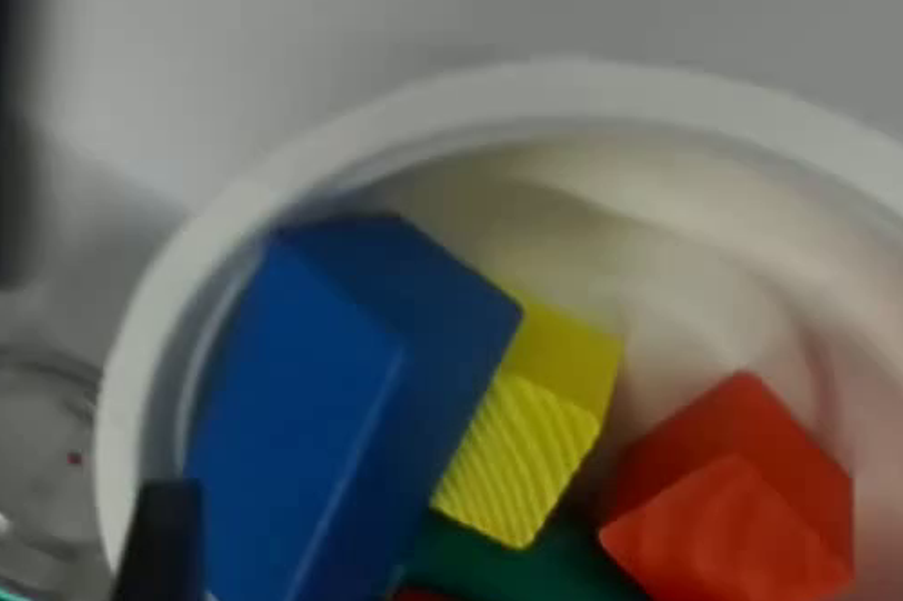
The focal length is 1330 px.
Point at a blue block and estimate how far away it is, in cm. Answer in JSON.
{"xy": [337, 404], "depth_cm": 17.7}
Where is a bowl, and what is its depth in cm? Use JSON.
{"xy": [552, 96], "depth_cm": 17.7}
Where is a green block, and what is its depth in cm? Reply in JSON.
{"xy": [543, 591], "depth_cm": 21.7}
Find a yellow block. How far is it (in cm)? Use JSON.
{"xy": [536, 433], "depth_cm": 20.6}
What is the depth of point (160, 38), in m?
0.236
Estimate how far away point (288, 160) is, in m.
0.178
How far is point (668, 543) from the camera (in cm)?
21.2
